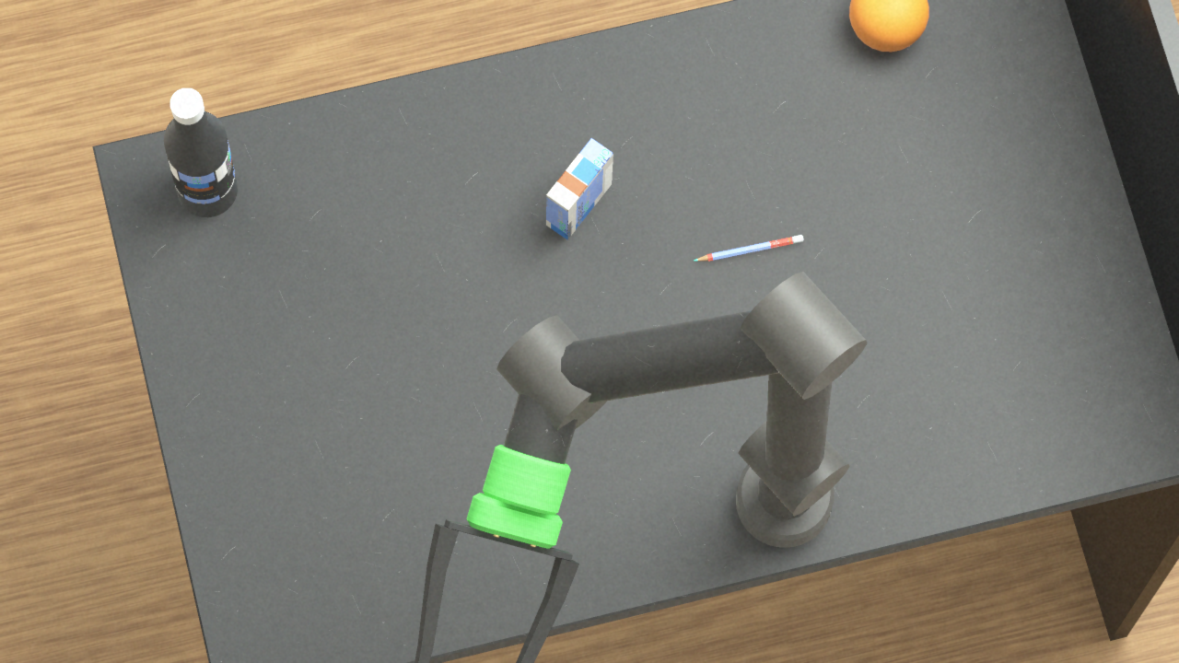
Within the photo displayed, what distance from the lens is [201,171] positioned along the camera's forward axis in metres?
3.516

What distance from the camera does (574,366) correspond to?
3093 mm

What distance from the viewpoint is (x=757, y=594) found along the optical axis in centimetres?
423.4

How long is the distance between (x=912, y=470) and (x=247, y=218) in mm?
699

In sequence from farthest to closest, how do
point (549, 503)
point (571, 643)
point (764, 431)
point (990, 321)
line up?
point (571, 643)
point (990, 321)
point (764, 431)
point (549, 503)

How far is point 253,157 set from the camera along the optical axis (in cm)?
365.7

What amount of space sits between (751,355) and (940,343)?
2.113 ft

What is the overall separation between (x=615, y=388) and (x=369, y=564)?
1.762ft

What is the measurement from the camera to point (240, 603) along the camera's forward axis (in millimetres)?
3516

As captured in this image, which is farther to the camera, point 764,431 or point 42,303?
point 42,303

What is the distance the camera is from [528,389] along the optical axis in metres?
3.112

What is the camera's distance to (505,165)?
3658 mm

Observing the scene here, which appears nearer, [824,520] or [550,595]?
[550,595]

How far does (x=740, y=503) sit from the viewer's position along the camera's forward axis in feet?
11.552

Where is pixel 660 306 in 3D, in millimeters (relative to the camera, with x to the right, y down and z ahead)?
(70, -25, 3615)

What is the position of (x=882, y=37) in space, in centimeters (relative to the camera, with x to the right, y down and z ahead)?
(29.1, -29.1, 364.9)

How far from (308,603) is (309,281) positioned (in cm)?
32.5

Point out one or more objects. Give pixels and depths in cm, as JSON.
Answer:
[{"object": "pencil", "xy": [752, 249], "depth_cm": 362.8}]
